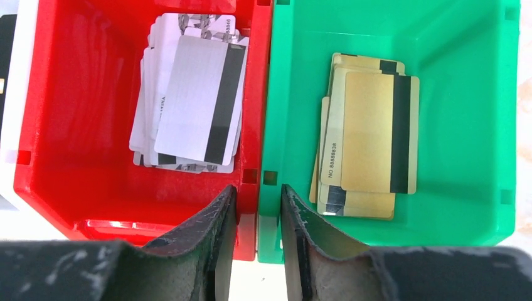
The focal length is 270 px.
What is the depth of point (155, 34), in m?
0.20
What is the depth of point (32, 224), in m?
0.21
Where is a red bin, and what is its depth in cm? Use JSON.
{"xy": [106, 199], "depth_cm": 18.9}
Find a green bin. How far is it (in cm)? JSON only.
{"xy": [451, 37], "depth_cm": 17.4}
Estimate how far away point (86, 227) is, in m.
0.16
